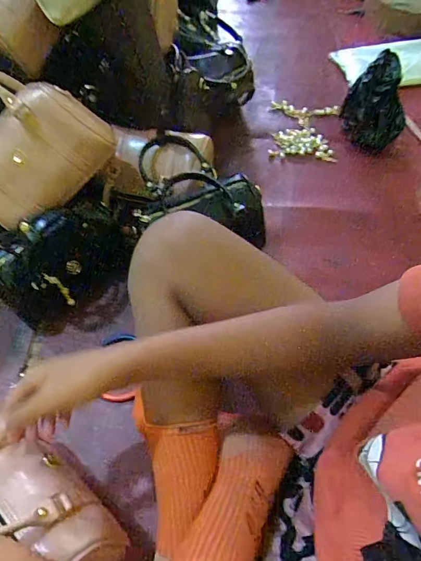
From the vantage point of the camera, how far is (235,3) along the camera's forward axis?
1.555 meters

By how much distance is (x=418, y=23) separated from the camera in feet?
4.372

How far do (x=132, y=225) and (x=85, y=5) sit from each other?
1.147 ft

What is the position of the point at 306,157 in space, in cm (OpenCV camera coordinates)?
(23.3, -29.9, 98.7)

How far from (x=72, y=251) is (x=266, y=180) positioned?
0.495 m

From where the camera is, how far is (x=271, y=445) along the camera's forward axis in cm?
52.5

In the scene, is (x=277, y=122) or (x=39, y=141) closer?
(x=39, y=141)

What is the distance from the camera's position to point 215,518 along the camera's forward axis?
18.14 inches

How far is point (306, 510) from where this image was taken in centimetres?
46.7

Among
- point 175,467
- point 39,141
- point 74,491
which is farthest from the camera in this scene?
point 39,141

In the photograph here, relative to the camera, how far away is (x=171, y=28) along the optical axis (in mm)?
985

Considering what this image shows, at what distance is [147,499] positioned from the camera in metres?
0.578

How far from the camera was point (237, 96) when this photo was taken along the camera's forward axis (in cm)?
94.6

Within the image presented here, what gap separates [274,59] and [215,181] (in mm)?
891

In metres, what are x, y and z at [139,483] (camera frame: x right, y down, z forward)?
(-0.104, 0.298, 0.594)

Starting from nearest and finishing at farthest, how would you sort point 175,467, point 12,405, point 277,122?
1. point 12,405
2. point 175,467
3. point 277,122

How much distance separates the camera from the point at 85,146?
1.997 feet

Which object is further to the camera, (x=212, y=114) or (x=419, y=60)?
(x=419, y=60)

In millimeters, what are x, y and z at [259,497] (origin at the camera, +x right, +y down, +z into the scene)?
(58, 258, 482)

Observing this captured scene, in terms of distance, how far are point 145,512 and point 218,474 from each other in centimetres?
14.9

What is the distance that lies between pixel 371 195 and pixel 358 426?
66.4 cm

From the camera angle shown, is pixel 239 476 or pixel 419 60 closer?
pixel 239 476

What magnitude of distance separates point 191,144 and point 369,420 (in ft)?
1.916
